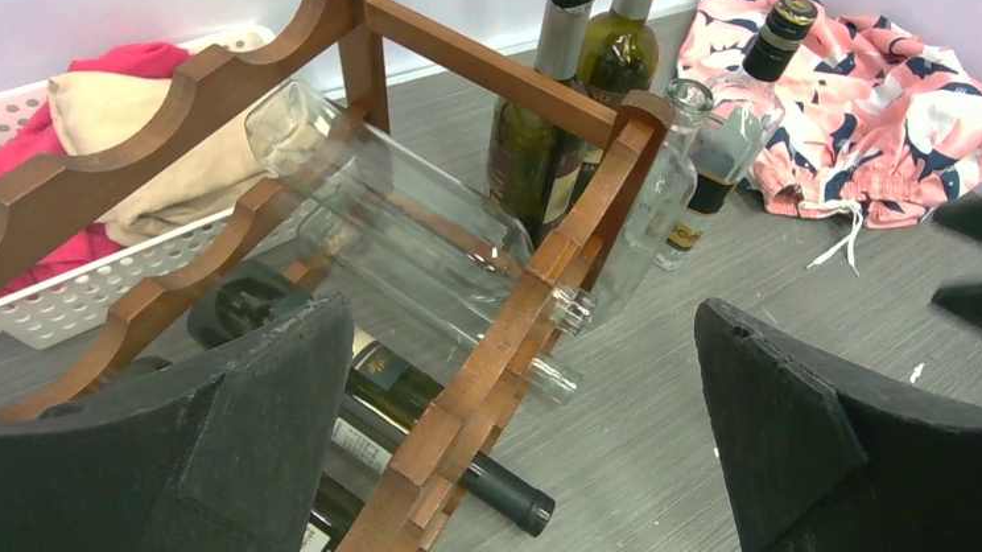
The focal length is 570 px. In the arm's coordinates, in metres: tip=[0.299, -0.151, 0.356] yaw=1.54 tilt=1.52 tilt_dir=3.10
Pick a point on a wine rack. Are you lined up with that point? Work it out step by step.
Wine rack: pixel (60, 189)
Going straight down, the gripper lands at: (467, 538)
Offset right in the picture ~ -0.199 m
Offset up in the picture ~ 0.095 m
Picture right, in the arm's axes = (cos(yaw), sin(yaw)) = (cos(1.54), sin(1.54)) = (0.031, 1.000)
Picture up, in the arm's axes = (-sin(yaw), cos(yaw)) = (-1.000, 0.031)
Move = offset right * picture right + offset up * picture up = -0.199 * (0.031, 1.000) + 0.095 * (-1.000, 0.031) = (-0.101, -0.196) m
New position = tip + move = (0.299, -0.151) + (-0.101, -0.196) = (0.198, -0.347) m
Length of the move = sqrt((-0.101)**2 + (-0.196)**2) = 0.220 m
Lined up (within 0.02 m)? 0.220 >= 0.02, so no
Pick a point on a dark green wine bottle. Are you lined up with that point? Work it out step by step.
Dark green wine bottle: pixel (619, 60)
Going straight down, the gripper lands at: (467, 538)
Offset right in the picture ~ 0.091 m
Offset up in the picture ~ 0.305 m
Picture right, in the arm's axes = (cos(yaw), sin(yaw)) = (cos(1.54), sin(1.54)) = (0.031, 1.000)
Picture up, in the arm's axes = (-sin(yaw), cos(yaw)) = (-1.000, 0.031)
Move = offset right * picture right + offset up * picture up = 0.091 * (0.031, 1.000) + 0.305 * (-1.000, 0.031) = (-0.302, 0.100) m
New position = tip + move = (0.299, -0.151) + (-0.302, 0.100) = (-0.003, -0.051) m
Length of the move = sqrt((-0.302)**2 + 0.100**2) = 0.318 m
Lined up (within 0.02 m)? 0.318 >= 0.02, so no
